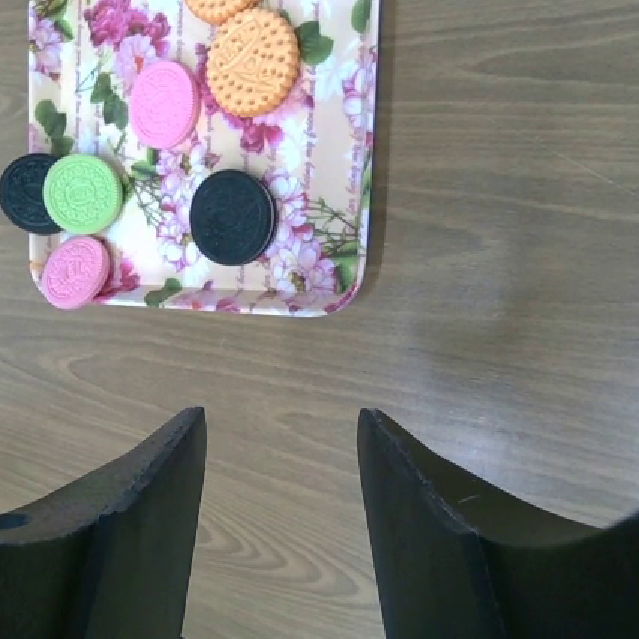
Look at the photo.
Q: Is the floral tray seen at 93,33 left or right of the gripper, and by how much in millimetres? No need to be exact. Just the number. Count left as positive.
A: 107
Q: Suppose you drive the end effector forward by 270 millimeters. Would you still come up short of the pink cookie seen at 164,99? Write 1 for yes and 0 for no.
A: 0
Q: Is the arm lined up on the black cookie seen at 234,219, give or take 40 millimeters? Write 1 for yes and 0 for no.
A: 0
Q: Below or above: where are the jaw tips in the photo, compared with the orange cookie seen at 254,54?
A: below
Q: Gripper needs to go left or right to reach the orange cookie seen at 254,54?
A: left
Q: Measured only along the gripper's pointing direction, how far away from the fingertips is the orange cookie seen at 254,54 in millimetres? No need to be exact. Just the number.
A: 195
